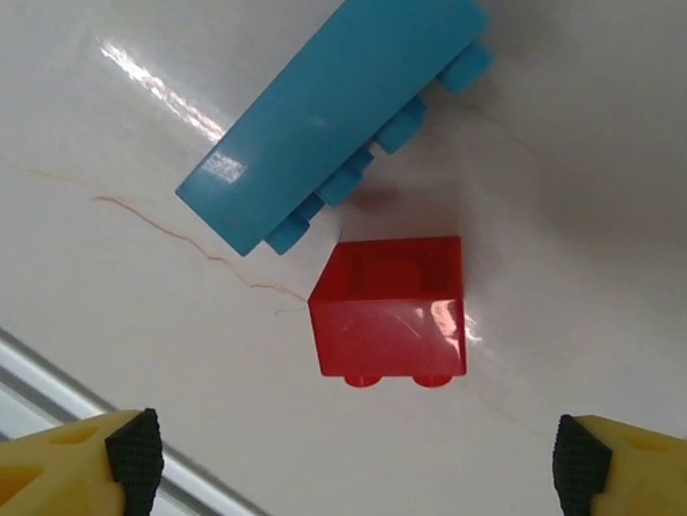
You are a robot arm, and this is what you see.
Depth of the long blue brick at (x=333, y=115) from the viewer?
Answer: 9.3 centimeters.
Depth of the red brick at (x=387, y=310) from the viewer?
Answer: 10.7 centimeters.
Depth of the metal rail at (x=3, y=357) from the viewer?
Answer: 17.8 centimeters.
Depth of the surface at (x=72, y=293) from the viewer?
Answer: 16.0 centimeters.
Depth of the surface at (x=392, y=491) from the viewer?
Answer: 16.8 centimeters.
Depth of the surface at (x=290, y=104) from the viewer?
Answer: 9.4 centimeters.
